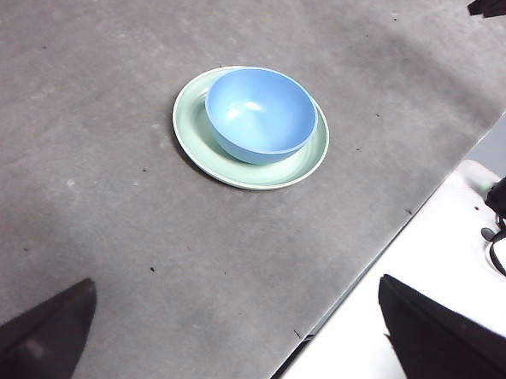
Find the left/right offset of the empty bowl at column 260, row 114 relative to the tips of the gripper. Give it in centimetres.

Close to 2.7 centimetres right.

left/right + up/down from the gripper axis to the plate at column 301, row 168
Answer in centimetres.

It's 7.8 centimetres right and 7.1 centimetres down.

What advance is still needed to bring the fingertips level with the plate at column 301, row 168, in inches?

Still 14.5 inches.

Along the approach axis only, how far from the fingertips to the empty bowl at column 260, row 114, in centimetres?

Estimated 41.5 centimetres.

